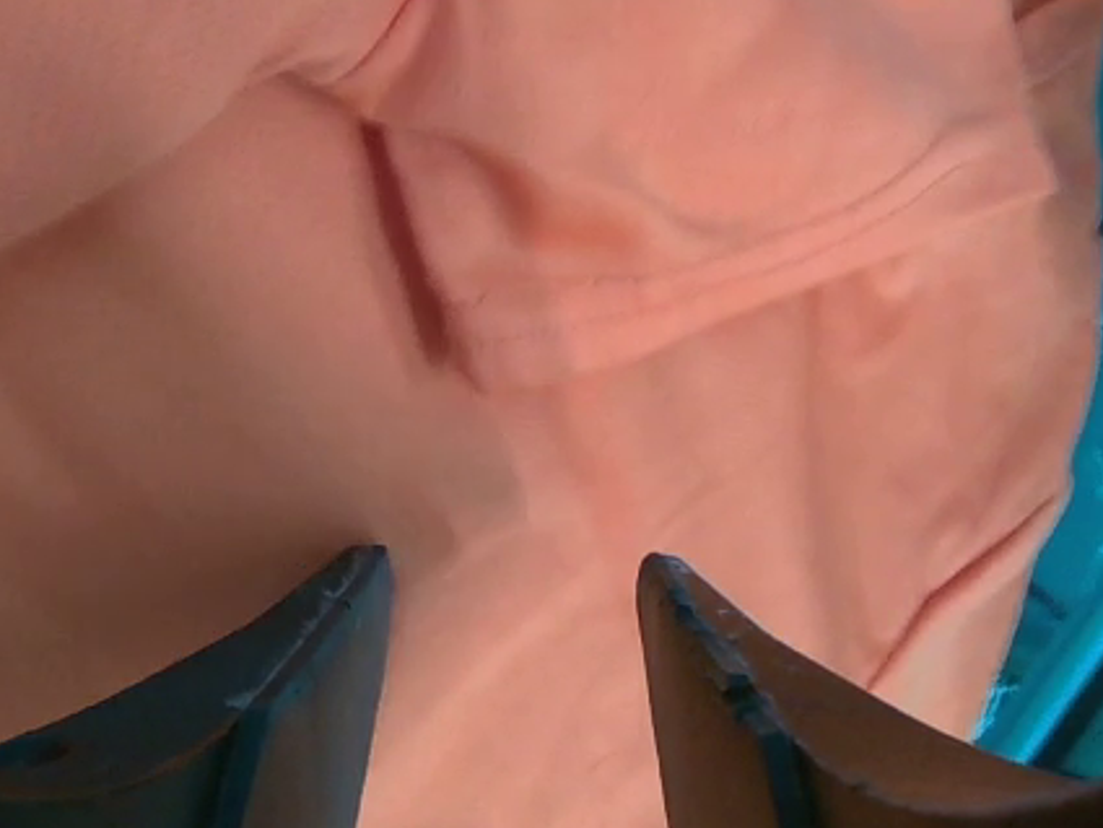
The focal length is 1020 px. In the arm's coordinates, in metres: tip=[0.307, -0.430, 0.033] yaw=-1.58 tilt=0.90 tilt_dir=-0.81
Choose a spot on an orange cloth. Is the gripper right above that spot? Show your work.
Orange cloth: pixel (198, 203)
Going straight down, the gripper lands at: (440, 554)
Gap right in the image ≈ -0.037 m
Gap up in the image ≈ 0.056 m
Image right, in the arm's axes = (cos(yaw), sin(yaw)) = (cos(-1.58), sin(-1.58)) = (-0.009, -1.000)
Image up, in the arm's axes = (-sin(yaw), cos(yaw)) = (1.000, -0.009)
Move = gap right · image right + gap up · image up = -0.037 · (-0.009, -1.000) + 0.056 · (1.000, -0.009) = (0.056, 0.036) m
Target = tip + move = (0.307, -0.430) + (0.056, 0.036) = (0.363, -0.394) m
Distance to move = √(0.056² + 0.036²) = 0.067 m
Lined up (within 0.02 m)? 0.067 ≥ 0.02, so no
